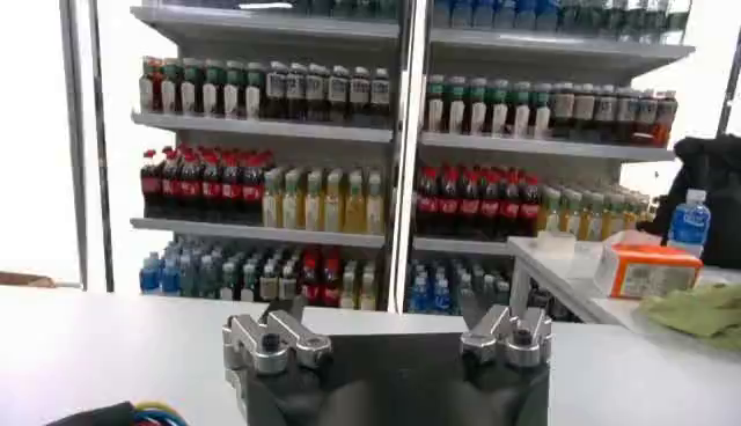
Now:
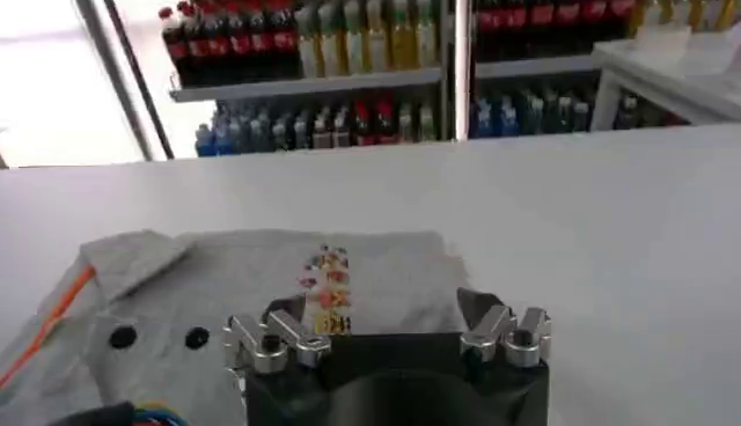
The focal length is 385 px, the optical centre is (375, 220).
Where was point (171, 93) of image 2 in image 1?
[132, 220]
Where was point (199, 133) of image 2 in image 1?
[147, 261]
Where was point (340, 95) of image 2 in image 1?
[293, 245]
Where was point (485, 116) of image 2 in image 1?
[421, 281]
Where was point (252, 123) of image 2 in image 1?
[204, 258]
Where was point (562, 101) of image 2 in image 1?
[486, 278]
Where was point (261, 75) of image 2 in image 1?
[223, 218]
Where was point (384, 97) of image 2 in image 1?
[333, 253]
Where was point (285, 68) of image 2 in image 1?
[247, 216]
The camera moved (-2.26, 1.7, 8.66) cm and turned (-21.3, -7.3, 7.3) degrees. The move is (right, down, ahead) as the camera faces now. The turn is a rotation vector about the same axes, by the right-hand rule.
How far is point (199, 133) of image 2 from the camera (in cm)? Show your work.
Match in image 1: (147, 261)
Lens distortion: small
With the camera's turn undone = (147, 261) rotated by (21.3, 7.3, -7.3) degrees = (204, 142)
Shift in y = 142 - 133 = 9 px, too small to triangulate
Depth ≈ 136.3 cm
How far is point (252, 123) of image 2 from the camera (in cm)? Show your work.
Match in image 1: (204, 258)
Lens distortion: small
With the camera's turn undone = (204, 258) rotated by (21.3, 7.3, -7.3) degrees = (254, 132)
Shift in y = 132 - 123 = 9 px, too small to triangulate
Depth ≈ 132.2 cm
